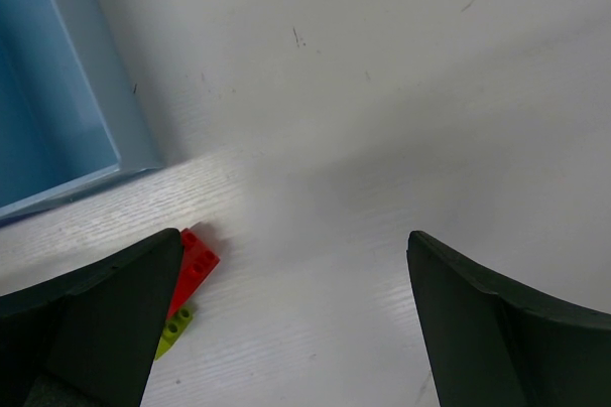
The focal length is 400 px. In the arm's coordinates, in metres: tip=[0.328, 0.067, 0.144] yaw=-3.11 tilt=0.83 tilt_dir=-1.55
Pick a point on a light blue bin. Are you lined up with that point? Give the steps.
Light blue bin: at (47, 101)
Going straight down, the gripper lands at: (298, 207)
Gap right in the image ≈ -0.168 m
Gap up in the image ≈ 0.071 m
Image right, in the arm's axes = (cos(yaw), sin(yaw)) = (cos(-3.11), sin(-3.11)) = (-1.000, -0.032)
Image up, in the arm's axes = (-sin(yaw), cos(yaw)) = (0.032, -1.000)
Move = gap right × image right + gap up × image up = -0.168 × (-1.000, -0.032) + 0.071 × (0.032, -1.000) = (0.170, -0.066) m
Target = tip + move = (0.328, 0.067) + (0.170, -0.066) = (0.498, 0.001) m
Length of the move = √(0.170² + (-0.066)²) = 0.182 m
Lined up (within 0.02 m)? 0.182 ≥ 0.02, so no
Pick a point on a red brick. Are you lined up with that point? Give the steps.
Red brick: at (197, 260)
Going straight down, the gripper lands at: (298, 207)
Gap right in the image ≈ -0.061 m
Gap up in the image ≈ -0.030 m
Image right, in the arm's axes = (cos(yaw), sin(yaw)) = (cos(-3.11), sin(-3.11)) = (-1.000, -0.032)
Image up, in the arm's axes = (-sin(yaw), cos(yaw)) = (0.032, -1.000)
Move = gap right × image right + gap up × image up = -0.061 × (-1.000, -0.032) + (-0.030) × (0.032, -1.000) = (0.060, 0.032) m
Target = tip + move = (0.328, 0.067) + (0.060, 0.032) = (0.388, 0.099) m
Length of the move = √(0.060² + 0.032²) = 0.068 m
Lined up (within 0.02 m)? 0.068 ≥ 0.02, so no
